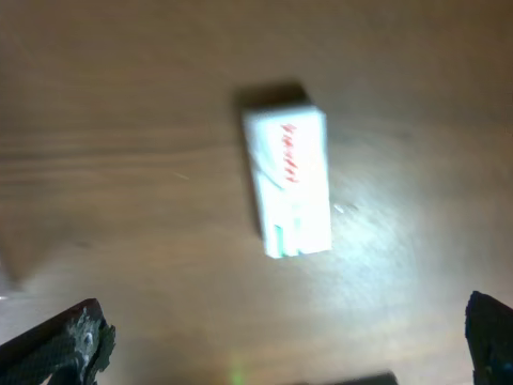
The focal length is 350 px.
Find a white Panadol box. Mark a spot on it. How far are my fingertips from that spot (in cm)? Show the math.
Where the fingertips would meet: pixel (270, 318), depth ~ 9.5 cm
White Panadol box: pixel (285, 128), depth ~ 24.4 cm
Ahead = object depth - fingertip depth = 24.4 - 9.5 = 14.9 cm
Right of the fingertips ~ 1.0 cm
Down from the fingertips ~ -7.9 cm
Distance = sqrt(ahead**2 + right**2 + down**2) = sqrt(14.9**2 + 1.0**2 + (-7.9)**2) = 16.9 cm
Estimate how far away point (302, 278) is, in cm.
34.0
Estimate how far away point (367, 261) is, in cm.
34.4
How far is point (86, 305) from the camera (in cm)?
8.8
